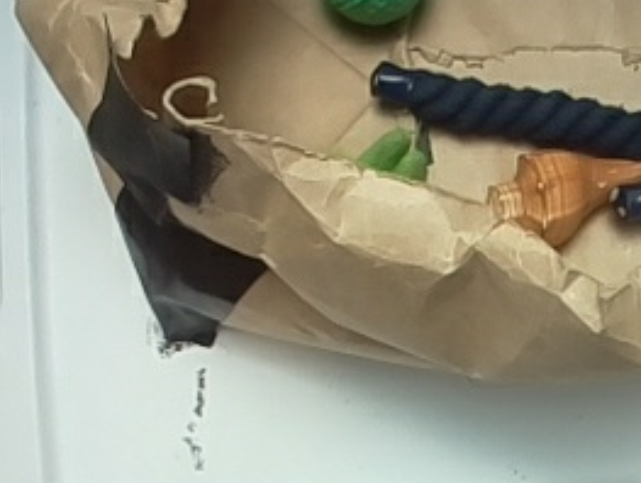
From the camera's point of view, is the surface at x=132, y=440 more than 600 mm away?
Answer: No
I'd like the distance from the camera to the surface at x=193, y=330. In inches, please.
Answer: Estimated at 11.8 in.
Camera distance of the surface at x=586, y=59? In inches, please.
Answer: I'd estimate 11.8 in.
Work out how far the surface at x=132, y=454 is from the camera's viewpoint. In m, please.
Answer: About 0.296 m from the camera.
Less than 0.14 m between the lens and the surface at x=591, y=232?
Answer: No
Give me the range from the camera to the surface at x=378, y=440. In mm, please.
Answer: Depth: 281 mm.
